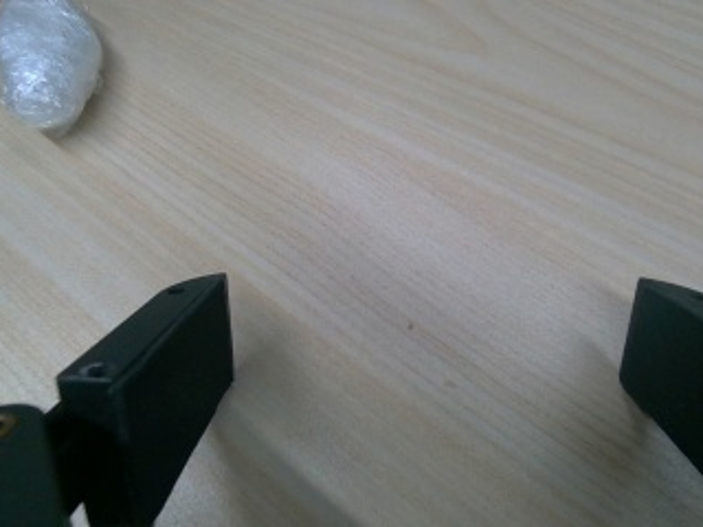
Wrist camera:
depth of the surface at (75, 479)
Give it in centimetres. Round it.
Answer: 6 cm
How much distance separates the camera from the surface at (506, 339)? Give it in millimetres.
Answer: 103 mm
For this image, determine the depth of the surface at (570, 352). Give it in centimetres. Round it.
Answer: 10 cm
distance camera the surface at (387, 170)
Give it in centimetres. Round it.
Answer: 13 cm
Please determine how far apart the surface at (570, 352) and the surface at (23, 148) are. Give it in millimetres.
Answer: 150 mm
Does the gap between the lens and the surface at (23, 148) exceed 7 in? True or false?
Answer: false
